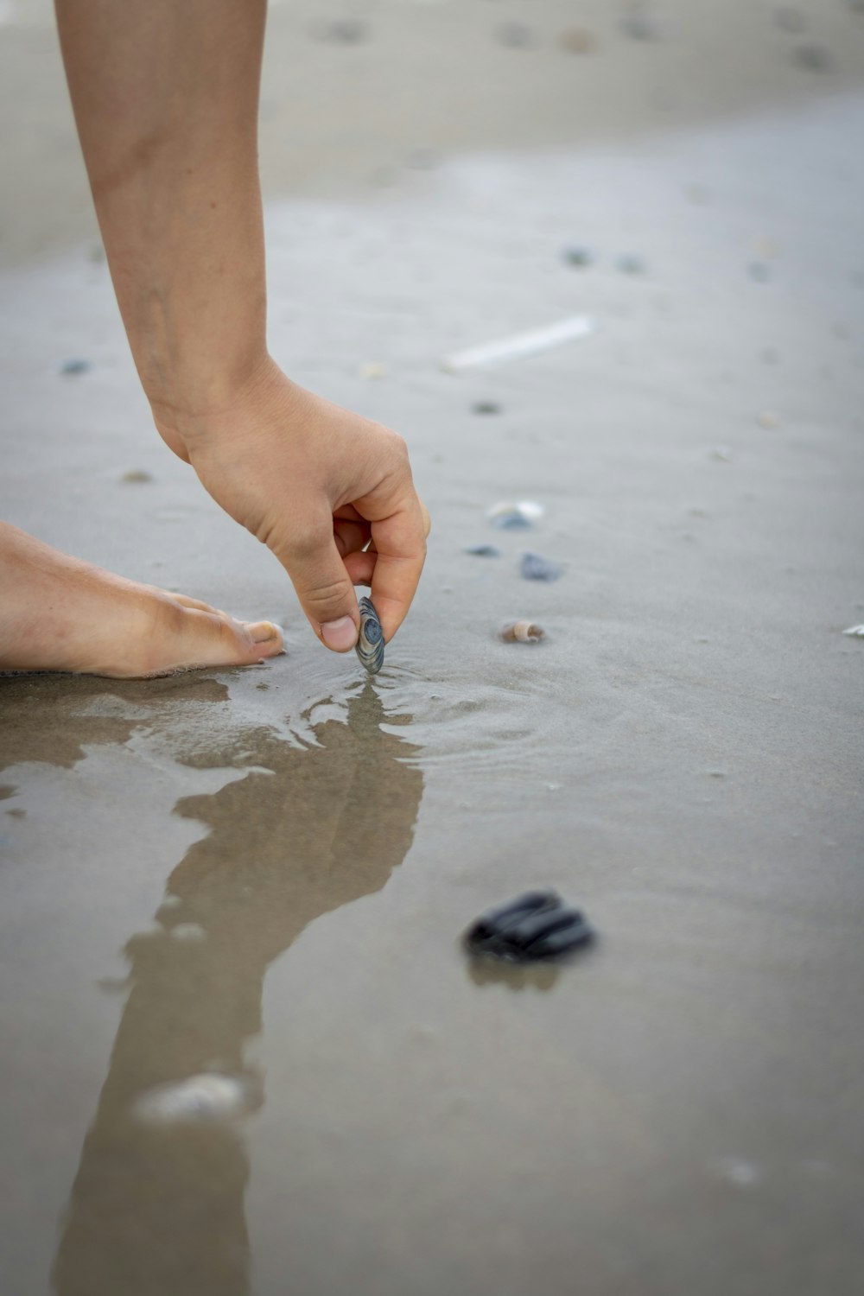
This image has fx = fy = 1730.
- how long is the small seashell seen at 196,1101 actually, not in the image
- The length of the small seashell seen at 196,1101 is about 1.6 in.
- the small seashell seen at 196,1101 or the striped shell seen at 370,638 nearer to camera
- Between the small seashell seen at 196,1101 and the striped shell seen at 370,638, the lens is nearest to the small seashell.
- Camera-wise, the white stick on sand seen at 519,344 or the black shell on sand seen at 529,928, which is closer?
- Comparing the white stick on sand seen at 519,344 and the black shell on sand seen at 529,928, the smaller distance from the camera belongs to the black shell on sand.
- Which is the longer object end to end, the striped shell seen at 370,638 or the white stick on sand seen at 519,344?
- In reality, between the striped shell seen at 370,638 and the white stick on sand seen at 519,344, the bigger object is the white stick on sand.
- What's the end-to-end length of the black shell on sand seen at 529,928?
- The physical length of the black shell on sand seen at 529,928 comes to roughly 1.8 in.
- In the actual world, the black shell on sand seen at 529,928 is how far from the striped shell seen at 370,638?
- The distance of the black shell on sand seen at 529,928 from the striped shell seen at 370,638 is about 8.1 in.
